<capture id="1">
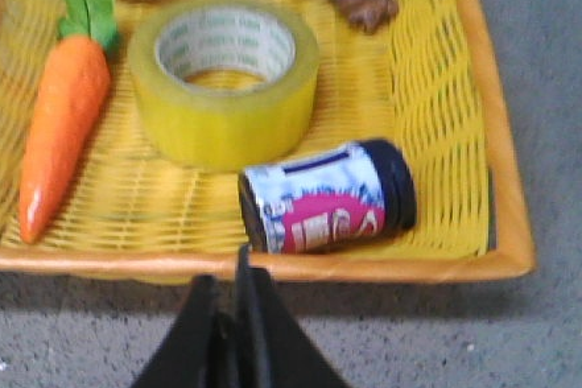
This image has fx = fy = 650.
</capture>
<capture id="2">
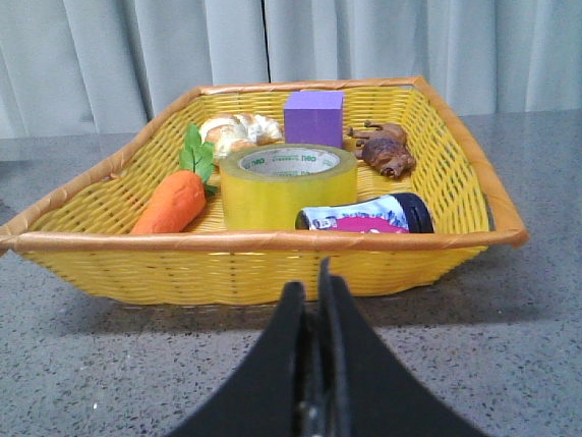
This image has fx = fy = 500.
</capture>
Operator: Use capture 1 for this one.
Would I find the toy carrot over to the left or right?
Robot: left
